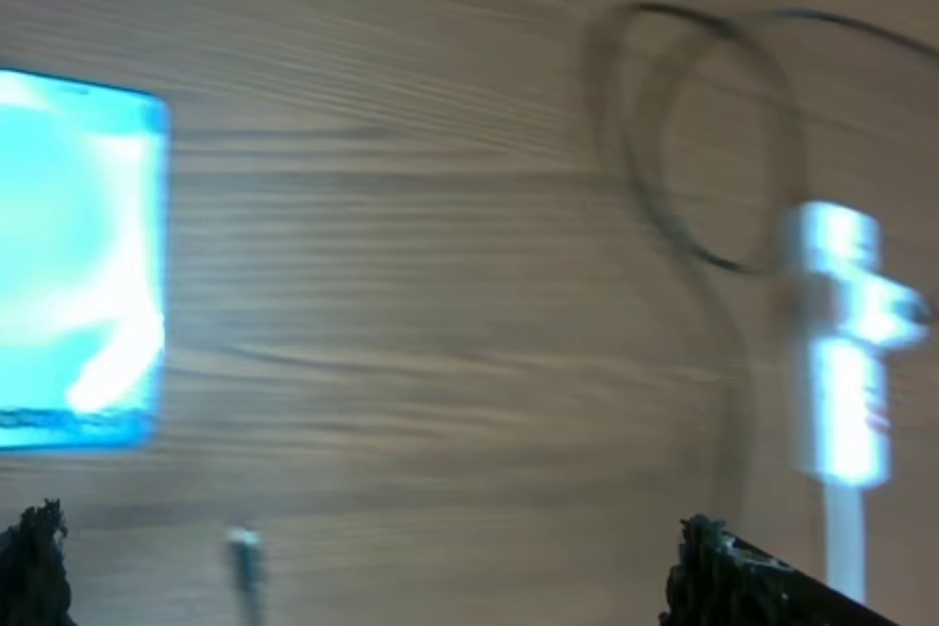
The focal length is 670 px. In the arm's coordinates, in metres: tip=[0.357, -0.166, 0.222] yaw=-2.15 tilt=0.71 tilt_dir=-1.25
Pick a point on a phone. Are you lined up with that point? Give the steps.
Phone: at (58, 272)
Spot straight below the gripper: (132, 435)
Error right in the image ≈ -0.033 m
Error up in the image ≈ 0.070 m
Image right, in the arm's axes = (cos(yaw), sin(yaw)) = (cos(-2.15), sin(-2.15)) = (-0.547, -0.837)
Image up, in the arm's axes = (-sin(yaw), cos(yaw)) = (0.837, -0.547)
Move = error right × image right + error up × image up = -0.033 × (-0.547, -0.837) + 0.070 × (0.837, -0.547) = (0.077, -0.011) m
New position = tip + move = (0.357, -0.166) + (0.077, -0.011) = (0.434, -0.177) m
Distance to move = √(0.077² + (-0.011)²) = 0.078 m
Lined up (within 0.02 m)? 0.078 ≥ 0.02, so no
